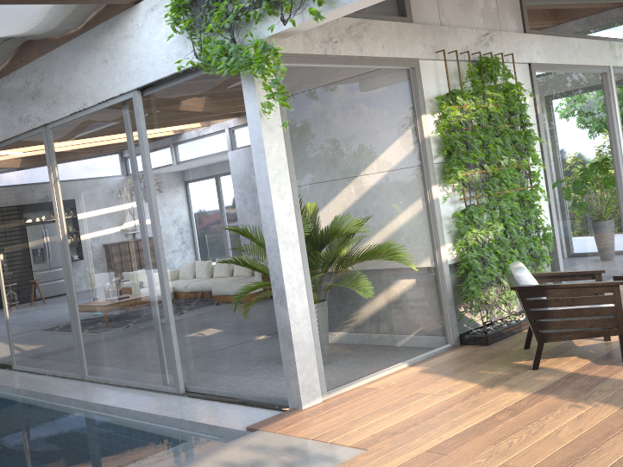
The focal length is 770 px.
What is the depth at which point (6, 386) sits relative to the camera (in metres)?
8.47

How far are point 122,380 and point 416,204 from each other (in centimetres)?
335

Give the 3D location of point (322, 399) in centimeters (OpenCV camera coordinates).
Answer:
(8, 125, 583)

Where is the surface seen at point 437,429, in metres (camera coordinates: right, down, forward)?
(0.78, 1.21, 4.77)

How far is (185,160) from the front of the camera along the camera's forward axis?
6.46 m

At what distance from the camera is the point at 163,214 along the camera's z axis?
6.81m

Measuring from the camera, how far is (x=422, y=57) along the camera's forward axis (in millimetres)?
6978

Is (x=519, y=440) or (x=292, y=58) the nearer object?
(x=519, y=440)

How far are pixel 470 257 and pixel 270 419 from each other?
249 centimetres

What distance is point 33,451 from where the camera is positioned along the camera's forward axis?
593 cm

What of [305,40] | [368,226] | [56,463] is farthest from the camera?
[368,226]

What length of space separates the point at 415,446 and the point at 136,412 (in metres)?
2.87

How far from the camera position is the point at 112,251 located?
7.37 metres

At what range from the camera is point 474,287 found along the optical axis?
6955 mm

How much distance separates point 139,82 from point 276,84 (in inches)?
76.1

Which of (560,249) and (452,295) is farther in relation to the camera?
(560,249)

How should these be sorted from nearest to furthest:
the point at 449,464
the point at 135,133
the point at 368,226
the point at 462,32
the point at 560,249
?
the point at 449,464
the point at 368,226
the point at 135,133
the point at 462,32
the point at 560,249

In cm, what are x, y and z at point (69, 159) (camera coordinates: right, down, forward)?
(-247, -76, 775)

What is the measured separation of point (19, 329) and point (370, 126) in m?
5.25

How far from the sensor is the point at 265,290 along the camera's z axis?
234 inches

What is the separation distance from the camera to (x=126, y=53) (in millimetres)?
6718

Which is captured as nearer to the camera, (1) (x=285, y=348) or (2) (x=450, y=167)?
(1) (x=285, y=348)

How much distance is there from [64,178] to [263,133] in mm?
3195
